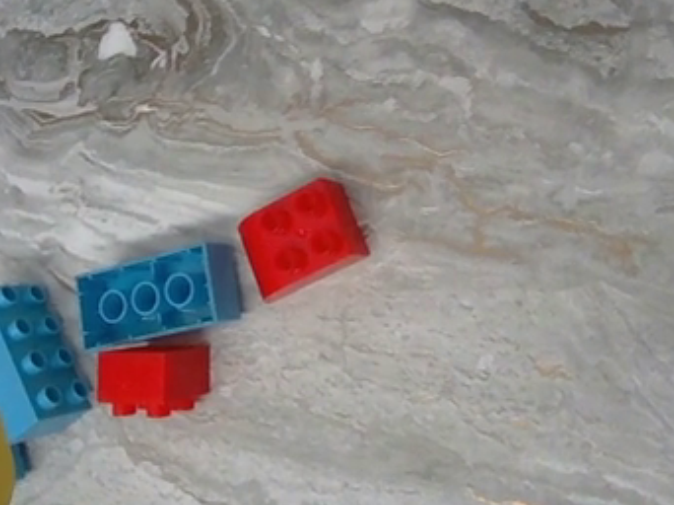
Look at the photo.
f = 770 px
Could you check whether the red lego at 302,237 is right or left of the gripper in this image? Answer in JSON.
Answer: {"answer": "left"}
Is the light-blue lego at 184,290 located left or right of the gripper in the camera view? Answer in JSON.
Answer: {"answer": "left"}
